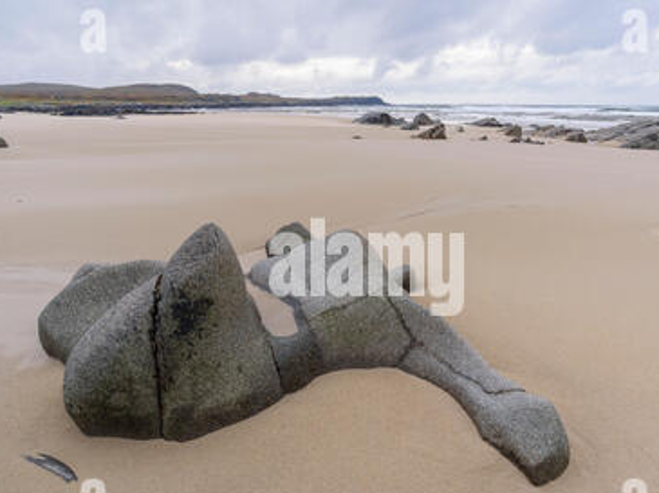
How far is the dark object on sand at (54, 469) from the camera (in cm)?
227.5
